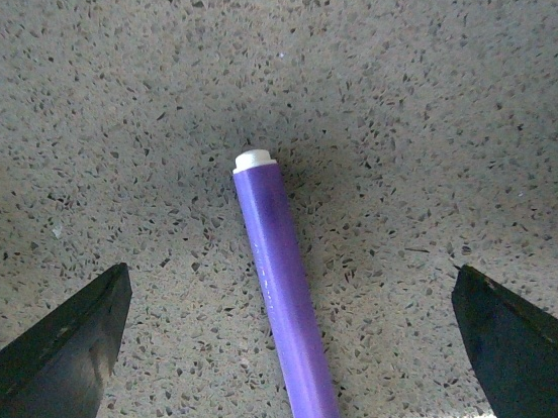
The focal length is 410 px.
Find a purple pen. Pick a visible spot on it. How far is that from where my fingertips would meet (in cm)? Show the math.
Where the fingertips would meet: at (286, 281), depth ≈ 10.2 cm
Purple pen: at (258, 180), depth ≈ 13.1 cm
Forward = object depth - fingertip depth = 13.1 - 10.2 = 2.9 cm
Right of the fingertips ≈ -0.6 cm
Down from the fingertips ≈ -2.7 cm
Distance = √(forward² + right² + down²) = √(2.9² + (-0.6)² + (-2.7)²) = 4.0 cm
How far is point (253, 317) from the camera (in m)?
0.14
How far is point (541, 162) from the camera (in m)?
0.14
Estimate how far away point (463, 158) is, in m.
0.14
